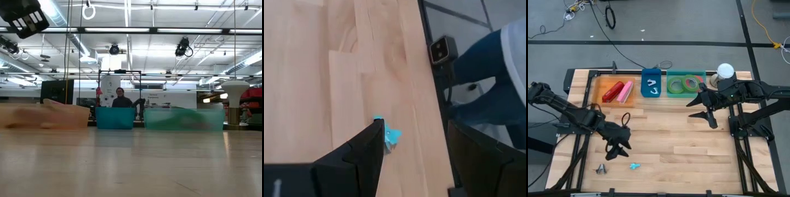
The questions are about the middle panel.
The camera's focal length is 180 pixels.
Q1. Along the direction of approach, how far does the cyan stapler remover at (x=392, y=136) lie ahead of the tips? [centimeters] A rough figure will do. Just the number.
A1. 12

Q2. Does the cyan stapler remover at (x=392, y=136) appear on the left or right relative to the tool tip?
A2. left

